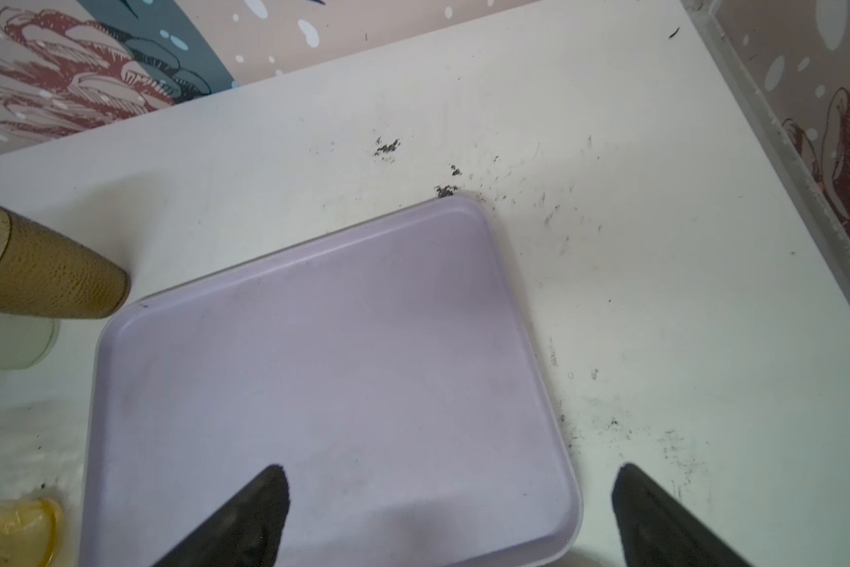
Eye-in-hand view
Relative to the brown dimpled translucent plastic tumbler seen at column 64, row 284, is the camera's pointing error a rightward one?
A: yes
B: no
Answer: A: yes
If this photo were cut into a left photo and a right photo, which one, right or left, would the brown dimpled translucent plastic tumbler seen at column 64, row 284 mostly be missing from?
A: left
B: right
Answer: B: right
